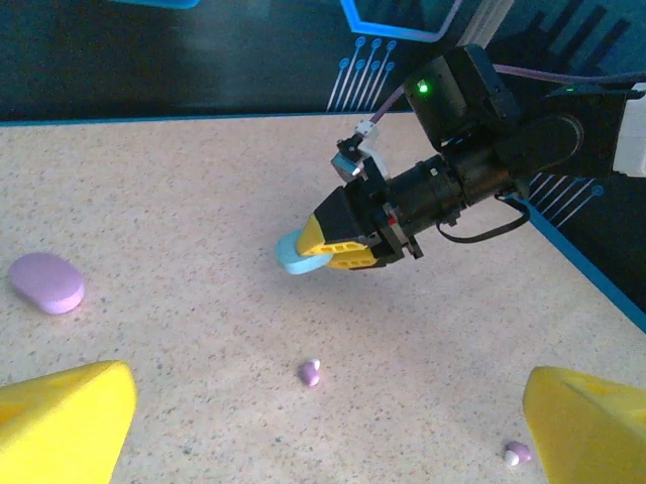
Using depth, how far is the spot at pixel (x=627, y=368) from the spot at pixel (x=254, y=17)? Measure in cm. Roughly 69.8 centimeters.
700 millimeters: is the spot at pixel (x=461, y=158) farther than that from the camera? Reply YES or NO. NO
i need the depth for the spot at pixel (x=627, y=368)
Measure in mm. The depth is 523 millimeters.
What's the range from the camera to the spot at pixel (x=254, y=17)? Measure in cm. About 54.1 centimeters.
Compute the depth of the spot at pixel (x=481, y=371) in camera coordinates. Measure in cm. The camera is 44.2 centimeters from the spot at pixel (x=481, y=371).
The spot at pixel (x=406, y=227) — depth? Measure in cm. Estimated at 33.9 centimeters.
